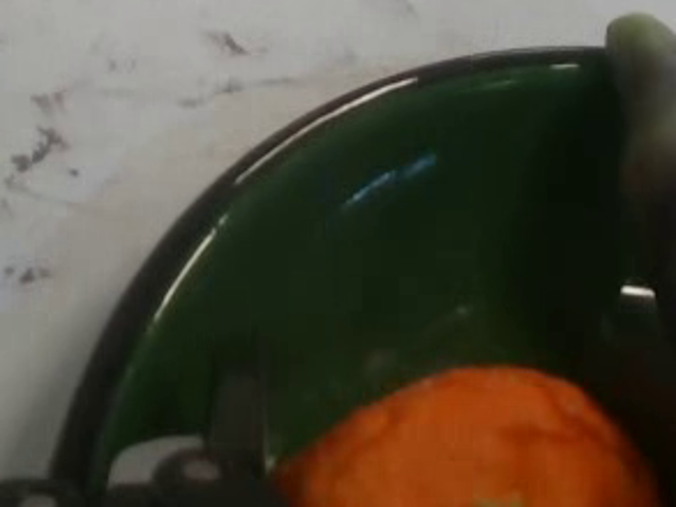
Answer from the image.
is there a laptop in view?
no, there isn't.
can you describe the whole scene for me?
a glossy dark green dish with a dark rim rests on a whitish surface with scattered dark marks. a rounded orange thing is at the bottom, with dark gripper-like parts at the lower left. something pale greenish and blurry pokes in at the upper right, and the image is a bit soft overall.
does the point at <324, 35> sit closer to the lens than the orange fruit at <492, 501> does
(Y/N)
N.
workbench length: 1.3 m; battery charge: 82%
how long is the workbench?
1.3 m
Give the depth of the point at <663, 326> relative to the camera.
~0.243 metres.
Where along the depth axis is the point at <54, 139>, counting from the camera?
~0.252 metres.
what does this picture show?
a round orange object sits in a shiny dark green dish on a pale, marked surface.
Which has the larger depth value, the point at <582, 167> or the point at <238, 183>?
The point at <582, 167>.
